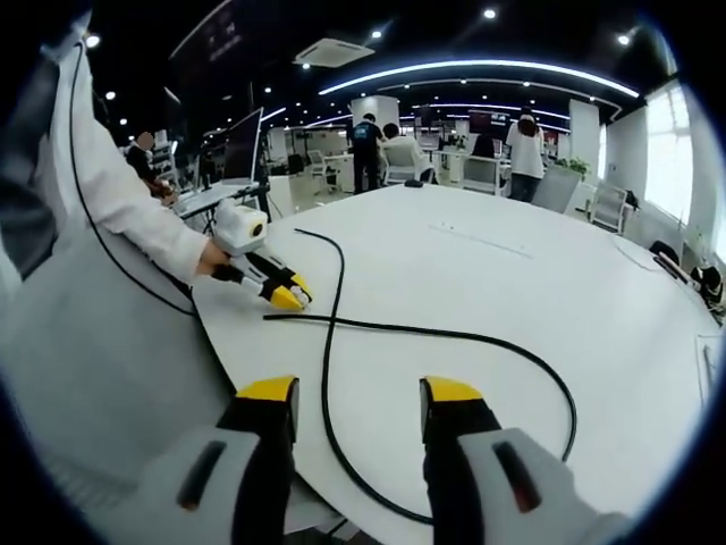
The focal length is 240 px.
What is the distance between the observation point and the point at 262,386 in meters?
0.093

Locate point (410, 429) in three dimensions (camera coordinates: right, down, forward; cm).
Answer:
(4.4, 14.6, 18.7)

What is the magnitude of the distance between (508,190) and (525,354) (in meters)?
2.610

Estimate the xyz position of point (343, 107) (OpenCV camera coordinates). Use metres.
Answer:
(-0.500, -4.248, 5.023)

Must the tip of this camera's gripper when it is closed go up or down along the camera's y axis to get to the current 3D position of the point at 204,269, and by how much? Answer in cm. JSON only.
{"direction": "up", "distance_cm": 6.9}

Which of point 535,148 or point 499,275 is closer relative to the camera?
point 499,275

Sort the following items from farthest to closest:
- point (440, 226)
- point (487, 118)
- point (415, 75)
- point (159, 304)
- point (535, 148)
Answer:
point (415, 75) > point (487, 118) > point (535, 148) > point (440, 226) > point (159, 304)

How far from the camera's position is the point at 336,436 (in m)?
0.186

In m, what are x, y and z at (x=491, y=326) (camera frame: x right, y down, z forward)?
(0.179, 0.073, 0.292)

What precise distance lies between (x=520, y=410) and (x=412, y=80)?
233.58 inches

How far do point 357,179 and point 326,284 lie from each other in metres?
3.532

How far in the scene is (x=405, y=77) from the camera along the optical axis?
12.667 ft

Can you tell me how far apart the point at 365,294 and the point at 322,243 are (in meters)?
0.241

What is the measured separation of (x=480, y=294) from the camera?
1.162 feet

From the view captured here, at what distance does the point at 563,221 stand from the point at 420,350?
0.853 meters

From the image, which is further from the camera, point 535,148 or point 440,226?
point 535,148

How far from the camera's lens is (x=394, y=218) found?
696 mm

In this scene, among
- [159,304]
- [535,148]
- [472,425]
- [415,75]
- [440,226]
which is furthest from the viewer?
[415,75]

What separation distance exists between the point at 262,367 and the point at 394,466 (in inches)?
7.50

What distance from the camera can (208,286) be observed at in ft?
1.427

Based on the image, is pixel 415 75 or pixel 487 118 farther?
pixel 415 75

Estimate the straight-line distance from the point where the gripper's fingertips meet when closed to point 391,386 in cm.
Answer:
12.5

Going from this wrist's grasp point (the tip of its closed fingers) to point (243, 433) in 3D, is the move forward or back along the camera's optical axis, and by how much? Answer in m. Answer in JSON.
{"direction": "back", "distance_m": 0.068}

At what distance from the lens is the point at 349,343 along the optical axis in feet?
0.959

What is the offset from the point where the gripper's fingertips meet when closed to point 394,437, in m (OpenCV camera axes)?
(0.025, 0.089, 0.056)

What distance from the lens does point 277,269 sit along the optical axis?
35.5 cm

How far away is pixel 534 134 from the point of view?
165.2 cm
